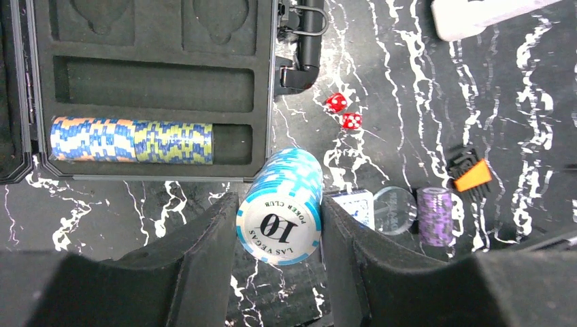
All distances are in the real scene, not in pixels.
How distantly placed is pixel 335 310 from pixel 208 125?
0.688 ft

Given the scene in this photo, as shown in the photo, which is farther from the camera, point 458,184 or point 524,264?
point 458,184

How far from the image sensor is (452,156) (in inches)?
15.21

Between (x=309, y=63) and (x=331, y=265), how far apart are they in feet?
0.817

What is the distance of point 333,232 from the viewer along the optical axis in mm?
107

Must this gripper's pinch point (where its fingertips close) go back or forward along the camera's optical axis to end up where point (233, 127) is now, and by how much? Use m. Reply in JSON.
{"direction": "forward", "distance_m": 0.154}

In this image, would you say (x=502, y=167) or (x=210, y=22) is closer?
(x=210, y=22)

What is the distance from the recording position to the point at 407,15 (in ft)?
1.134

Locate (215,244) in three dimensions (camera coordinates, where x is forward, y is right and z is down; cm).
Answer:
(9.5, -2.2, 2.5)

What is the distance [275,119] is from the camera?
13.39 inches

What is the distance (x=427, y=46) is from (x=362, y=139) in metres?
0.139

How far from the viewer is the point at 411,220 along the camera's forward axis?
38.5 cm

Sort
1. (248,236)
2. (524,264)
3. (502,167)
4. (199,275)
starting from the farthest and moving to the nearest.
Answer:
(502,167), (248,236), (199,275), (524,264)

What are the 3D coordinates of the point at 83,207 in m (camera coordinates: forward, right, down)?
(0.322, -0.221, 0.045)

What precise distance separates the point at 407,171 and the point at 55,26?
40.1 cm

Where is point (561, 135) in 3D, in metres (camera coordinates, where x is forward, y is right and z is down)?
(0.410, 0.393, -0.044)

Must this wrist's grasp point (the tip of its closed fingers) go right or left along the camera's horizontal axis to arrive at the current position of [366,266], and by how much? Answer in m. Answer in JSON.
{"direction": "right", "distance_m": 0.022}

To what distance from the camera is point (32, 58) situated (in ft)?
0.804

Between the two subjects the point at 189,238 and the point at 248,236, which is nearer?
the point at 189,238

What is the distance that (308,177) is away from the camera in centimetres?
15.1

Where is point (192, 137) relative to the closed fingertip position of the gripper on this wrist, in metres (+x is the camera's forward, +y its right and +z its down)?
(0.113, -0.078, -0.043)

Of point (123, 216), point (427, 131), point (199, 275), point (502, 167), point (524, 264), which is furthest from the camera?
point (502, 167)

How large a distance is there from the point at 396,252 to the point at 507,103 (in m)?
0.424

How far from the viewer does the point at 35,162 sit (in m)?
0.305

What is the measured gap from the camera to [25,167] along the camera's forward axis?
25.3cm

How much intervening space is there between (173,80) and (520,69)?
0.432 m

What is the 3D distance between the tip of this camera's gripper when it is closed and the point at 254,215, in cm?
2.0
